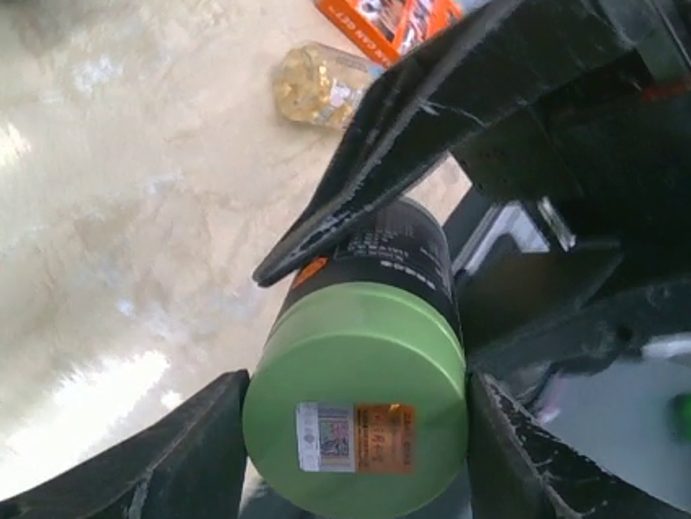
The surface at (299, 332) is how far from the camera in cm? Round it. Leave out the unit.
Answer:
13
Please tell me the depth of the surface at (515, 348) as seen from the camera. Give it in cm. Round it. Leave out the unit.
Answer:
18
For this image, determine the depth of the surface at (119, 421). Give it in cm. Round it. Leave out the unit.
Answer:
32
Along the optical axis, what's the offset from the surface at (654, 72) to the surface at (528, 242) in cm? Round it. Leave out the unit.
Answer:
45
